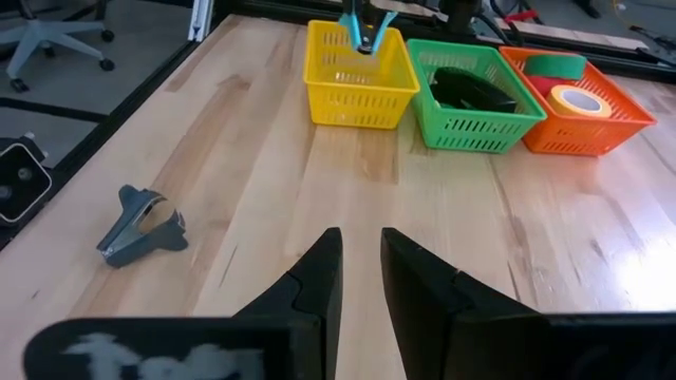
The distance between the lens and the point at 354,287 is 9.4 inches.
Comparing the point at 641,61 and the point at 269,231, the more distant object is the point at 641,61.
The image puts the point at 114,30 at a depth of 86.9 inches.
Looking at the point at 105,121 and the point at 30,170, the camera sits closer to the point at 30,170.
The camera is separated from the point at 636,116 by 13.6 inches.
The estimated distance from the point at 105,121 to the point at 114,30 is 95.7 inches.
